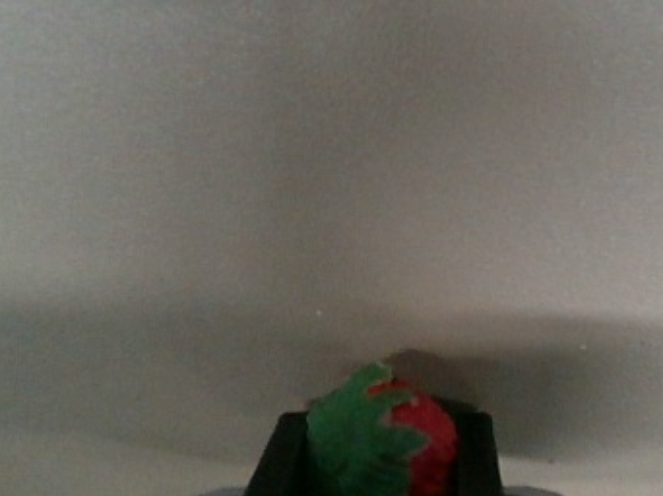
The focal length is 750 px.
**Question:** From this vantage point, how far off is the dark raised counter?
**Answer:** I don't see a dark raised counter.

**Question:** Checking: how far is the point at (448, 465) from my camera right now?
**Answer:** 13.4 centimetres.

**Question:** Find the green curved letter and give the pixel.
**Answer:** I can't spot any green curved letter.

